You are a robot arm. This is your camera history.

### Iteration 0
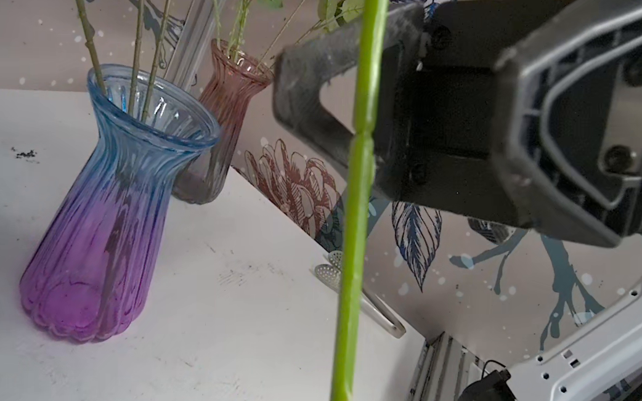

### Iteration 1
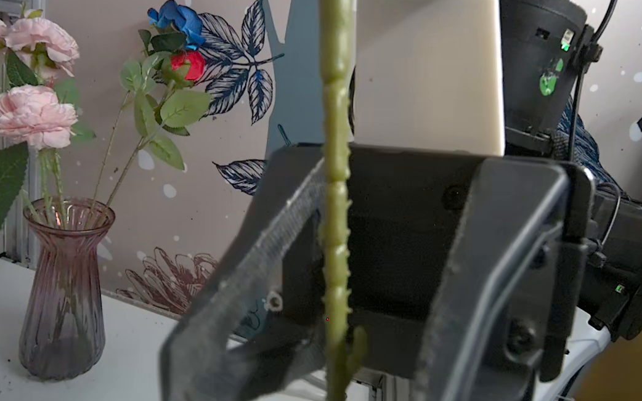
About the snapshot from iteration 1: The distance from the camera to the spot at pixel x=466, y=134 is 5.2 inches.
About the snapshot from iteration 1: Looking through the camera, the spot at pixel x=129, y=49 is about 26.4 inches away.
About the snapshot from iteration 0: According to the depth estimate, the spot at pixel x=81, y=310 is 14.4 inches from the camera.
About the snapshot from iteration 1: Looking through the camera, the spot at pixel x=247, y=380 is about 3.6 inches away.
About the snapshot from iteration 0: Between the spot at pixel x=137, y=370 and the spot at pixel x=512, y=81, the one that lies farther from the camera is the spot at pixel x=137, y=370.
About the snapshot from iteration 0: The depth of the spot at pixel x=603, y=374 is 15.1 inches.
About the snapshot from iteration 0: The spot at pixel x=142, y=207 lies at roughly 13.4 inches from the camera.
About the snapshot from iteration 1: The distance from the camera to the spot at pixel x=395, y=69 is 5.0 inches.
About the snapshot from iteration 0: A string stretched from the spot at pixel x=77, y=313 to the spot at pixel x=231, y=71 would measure 13.5 inches.
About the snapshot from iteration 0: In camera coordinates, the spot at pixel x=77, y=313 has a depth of 14.4 inches.
